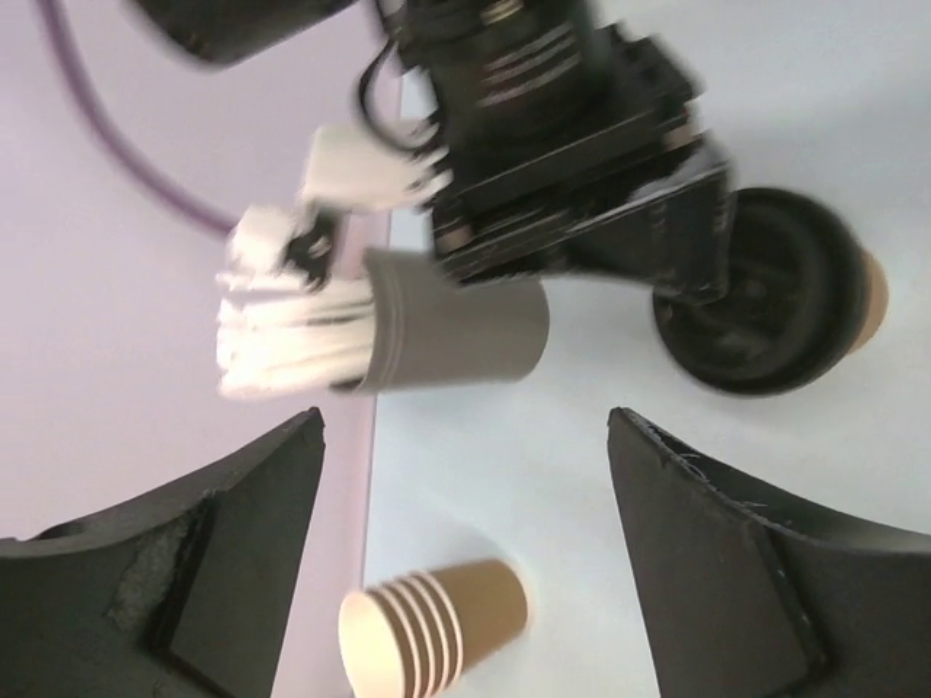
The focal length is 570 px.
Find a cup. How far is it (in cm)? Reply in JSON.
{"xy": [415, 631], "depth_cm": 38.8}
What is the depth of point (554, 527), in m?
0.448
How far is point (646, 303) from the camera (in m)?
0.378
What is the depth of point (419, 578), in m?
0.432
